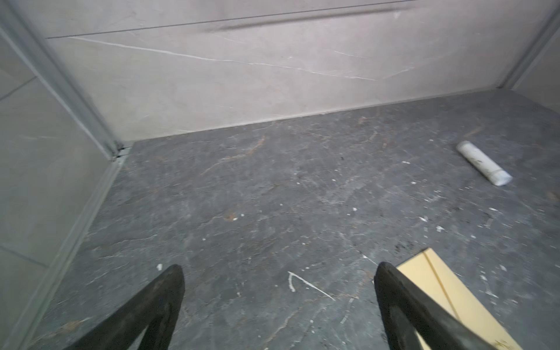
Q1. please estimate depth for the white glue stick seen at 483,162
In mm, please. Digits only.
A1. 391

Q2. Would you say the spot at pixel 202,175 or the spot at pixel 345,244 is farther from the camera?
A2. spot at pixel 202,175

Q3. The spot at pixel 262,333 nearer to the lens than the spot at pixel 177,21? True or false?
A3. True

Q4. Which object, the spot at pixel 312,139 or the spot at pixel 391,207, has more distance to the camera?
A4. spot at pixel 312,139

